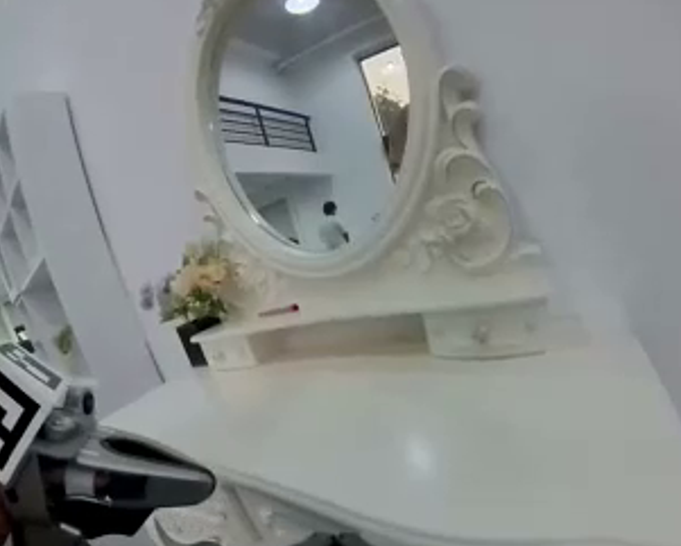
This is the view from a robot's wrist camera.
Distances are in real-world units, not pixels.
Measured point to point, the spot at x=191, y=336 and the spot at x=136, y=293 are fifty-three centimetres apart.
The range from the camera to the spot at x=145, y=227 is one hundred seven centimetres.
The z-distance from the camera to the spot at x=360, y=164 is sixty-eight centimetres.
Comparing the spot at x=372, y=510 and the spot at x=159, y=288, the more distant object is the spot at x=159, y=288.
